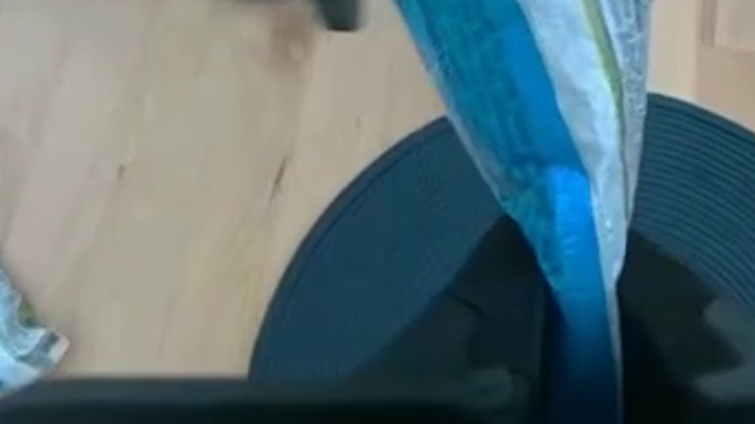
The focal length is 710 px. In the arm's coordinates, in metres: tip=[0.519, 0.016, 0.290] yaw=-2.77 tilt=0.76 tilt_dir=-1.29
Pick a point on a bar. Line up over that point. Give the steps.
Bar: at (508, 14)
Spot straight below the gripper: (553, 241)
Offset right in the image ~ -0.011 m
Offset up in the image ~ 0.021 m
Image right, in the arm's axes = (cos(yaw), sin(yaw)) = (cos(-2.77), sin(-2.77)) = (-0.932, -0.363)
Image up, in the arm's axes = (-sin(yaw), cos(yaw)) = (0.363, -0.932)
Move = offset right * image right + offset up * image up = -0.011 * (-0.932, -0.363) + 0.021 * (0.363, -0.932) = (0.018, -0.016) m
New position = tip + move = (0.519, 0.016) + (0.018, -0.016) = (0.537, 0.000) m
Length of the move = sqrt(0.018**2 + (-0.016)**2) = 0.024 m
Lined up before the move (within 0.02 m)? 0.024 >= 0.02, so no
